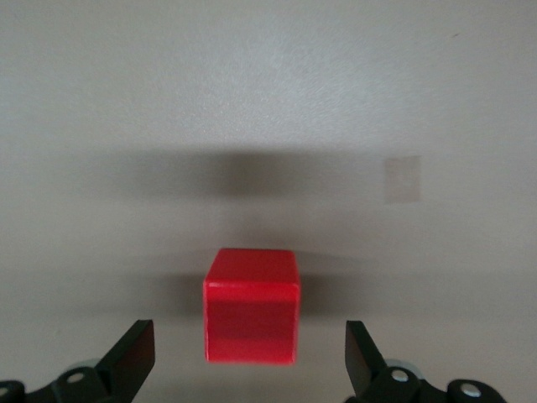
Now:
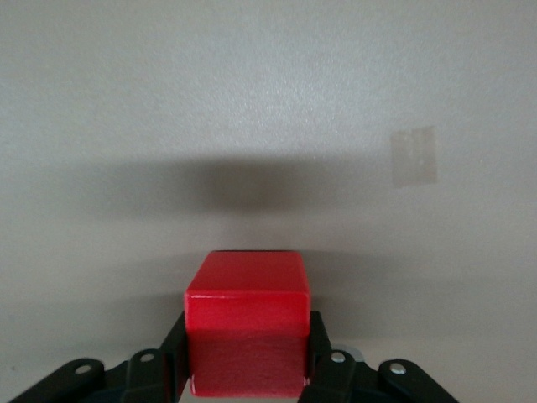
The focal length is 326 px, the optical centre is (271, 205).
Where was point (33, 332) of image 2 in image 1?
[88, 283]
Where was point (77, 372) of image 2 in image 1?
on the gripper
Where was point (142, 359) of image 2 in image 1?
on the gripper
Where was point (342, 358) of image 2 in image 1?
on the gripper
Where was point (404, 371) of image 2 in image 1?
on the gripper
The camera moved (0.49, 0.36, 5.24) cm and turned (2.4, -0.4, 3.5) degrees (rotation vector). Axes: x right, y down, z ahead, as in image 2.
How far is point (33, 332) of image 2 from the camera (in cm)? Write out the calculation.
Same point in image 1: (88, 283)
Lens distortion: small
With the camera's turn undone = (88, 283) rotated by (-2.4, 0.4, -3.5) degrees = (94, 308)
Shift in x = 94 - 33 = 61 px
Pixels from centre = 94 - 271 = -177 px
Depth = (focal length × move right - pixels from centre × move ahead) / shift = (326 × 0.49 - (-177) × 5.24) / 61 = (159.74 - (-927.48)) / 61 = 1087.22 / 61 = 17.8 cm
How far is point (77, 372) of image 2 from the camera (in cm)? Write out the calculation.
Same point in image 1: it moves with the camera, so can't triangulate
Depth by eye ≈ 10.3 cm
